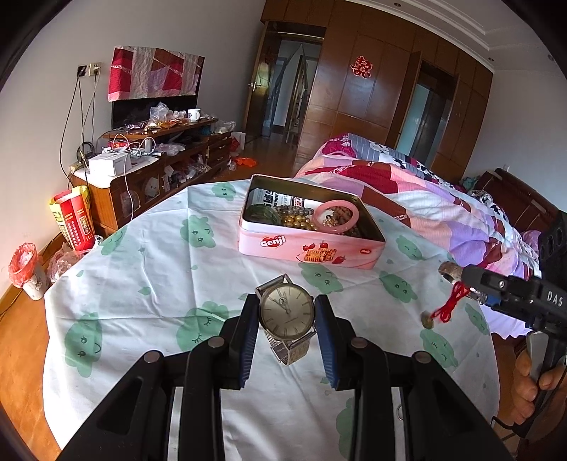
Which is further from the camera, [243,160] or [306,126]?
[306,126]

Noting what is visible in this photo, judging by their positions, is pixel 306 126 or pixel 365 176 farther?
pixel 306 126

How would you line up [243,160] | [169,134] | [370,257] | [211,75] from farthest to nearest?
[243,160] > [211,75] > [169,134] > [370,257]

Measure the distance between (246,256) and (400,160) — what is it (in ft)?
4.41

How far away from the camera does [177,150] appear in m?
1.20

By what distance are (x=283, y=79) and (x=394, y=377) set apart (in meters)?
4.58

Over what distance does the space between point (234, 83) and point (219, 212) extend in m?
2.67

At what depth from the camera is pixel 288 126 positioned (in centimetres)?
384.3

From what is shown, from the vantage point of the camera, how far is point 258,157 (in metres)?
2.67

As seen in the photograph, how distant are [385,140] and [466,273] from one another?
3.15 meters

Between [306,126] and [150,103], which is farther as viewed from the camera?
[306,126]

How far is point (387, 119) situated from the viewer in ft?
7.97

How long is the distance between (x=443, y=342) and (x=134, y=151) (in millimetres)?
1419

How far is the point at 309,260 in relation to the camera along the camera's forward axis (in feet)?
0.92

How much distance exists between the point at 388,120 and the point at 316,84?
43.54 inches

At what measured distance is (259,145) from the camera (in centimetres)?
322.5

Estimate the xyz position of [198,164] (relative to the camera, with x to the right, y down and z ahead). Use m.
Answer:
(-0.704, -0.646, 1.579)

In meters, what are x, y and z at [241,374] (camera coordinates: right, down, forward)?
(-0.016, 0.047, 0.067)

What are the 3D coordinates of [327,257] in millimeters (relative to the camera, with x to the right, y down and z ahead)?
(53, 17, 280)

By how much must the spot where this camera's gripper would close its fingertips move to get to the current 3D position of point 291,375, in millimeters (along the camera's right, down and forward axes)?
(4, 75, 30)

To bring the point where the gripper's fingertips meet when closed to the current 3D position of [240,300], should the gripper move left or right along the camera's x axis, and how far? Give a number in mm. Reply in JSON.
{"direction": "left", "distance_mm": 46}

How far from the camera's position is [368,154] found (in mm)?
1220

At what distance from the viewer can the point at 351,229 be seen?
12.93 inches

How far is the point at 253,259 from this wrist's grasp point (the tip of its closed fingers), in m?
0.14

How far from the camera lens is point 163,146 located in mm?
1113

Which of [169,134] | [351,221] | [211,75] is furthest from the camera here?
[211,75]

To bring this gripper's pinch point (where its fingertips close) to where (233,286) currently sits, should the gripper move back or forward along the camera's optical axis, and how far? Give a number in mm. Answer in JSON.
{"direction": "forward", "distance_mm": 93}
